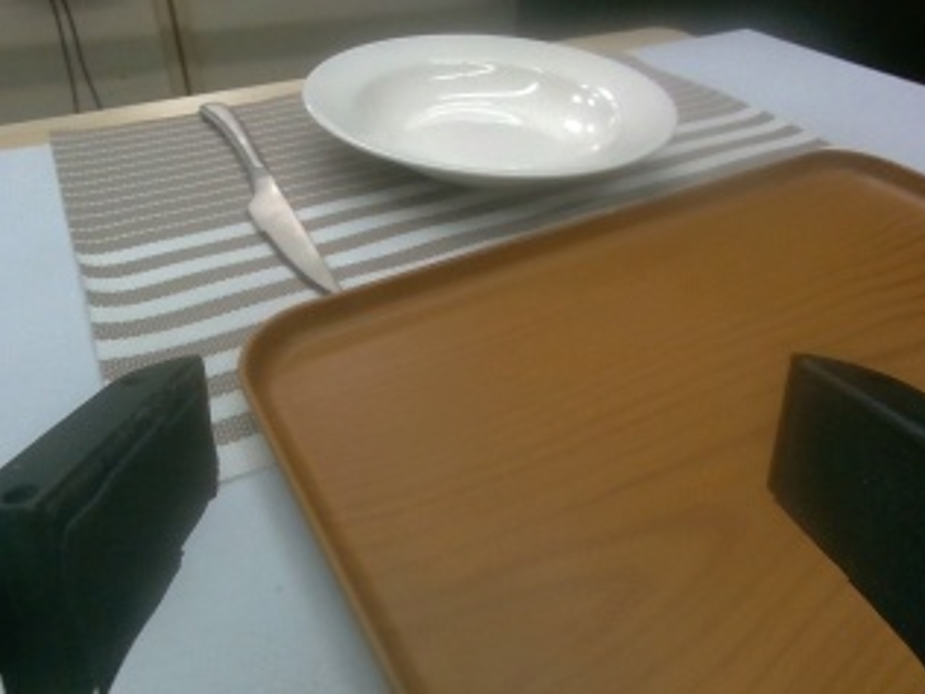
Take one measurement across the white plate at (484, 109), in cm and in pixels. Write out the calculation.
Physical span ≈ 20.3 cm
Edge pixels: (308, 109), (674, 109)
Span in pixels = 674 - 308 = 366 px
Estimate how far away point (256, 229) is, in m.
0.31
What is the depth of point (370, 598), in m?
0.17
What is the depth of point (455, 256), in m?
0.27
